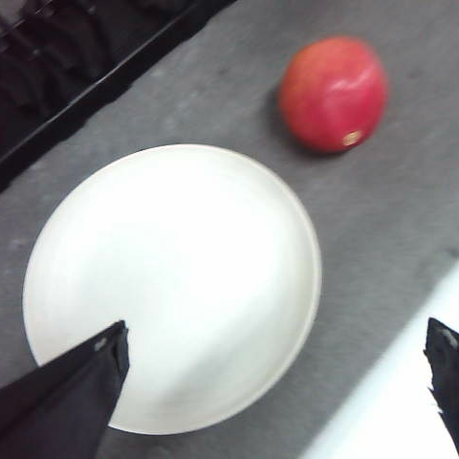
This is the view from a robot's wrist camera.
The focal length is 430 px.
> Would the pomegranate go between two walls 2 inches apart?
(A) Yes
(B) No
B
> Work out how far the plate is from the camera's viewpoint.
(A) 12.8 inches
(B) 6.4 inches
A
> So how far away from us is the pomegranate in this picture?
(A) 6.5 inches
(B) 1.9 inches
(C) 3.5 inches
(D) 11.9 inches
D
